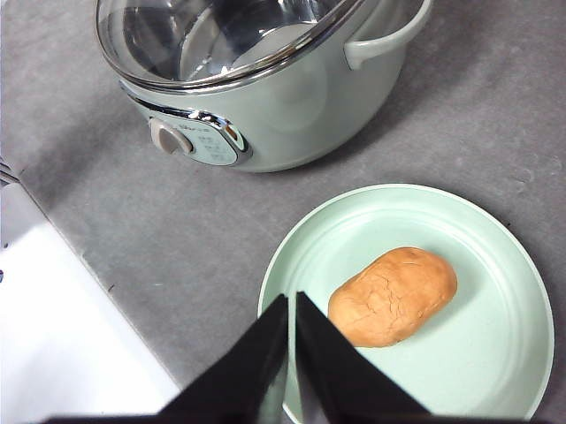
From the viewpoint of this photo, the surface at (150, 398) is 13.3 inches away.
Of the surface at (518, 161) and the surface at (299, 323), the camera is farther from the surface at (518, 161).
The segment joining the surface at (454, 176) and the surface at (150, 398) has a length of 12.4 inches.
